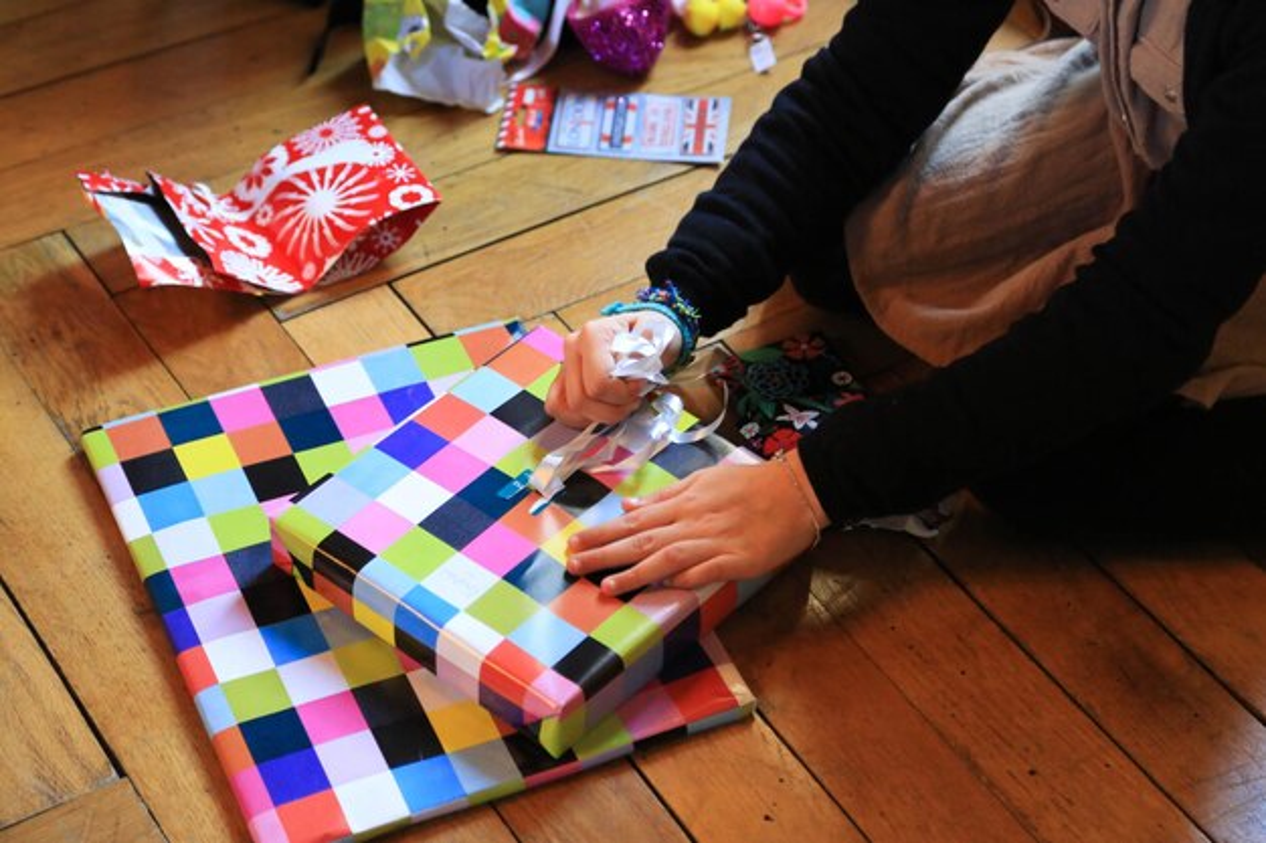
Query: What depth would a depth sensor at the camera report for the red and white wrapping paper near 274,215 (meters)?
Result: 1.91 meters
Query: From where this photo was taken, how far away is the beaded bracelet near 668,310 (meters)?
Result: 1.70 meters
Query: From where this photo was taken, how far away is the white ribbon near 634,427 (meters)?
Result: 1.66 meters
Query: In terms of distance from the camera, does the spot at 648,227 exceed the spot at 253,567? Yes or no?
Result: yes
Query: How far is the spot at 951,431 from me, looking through this camera (meters)?
Result: 1.57 meters
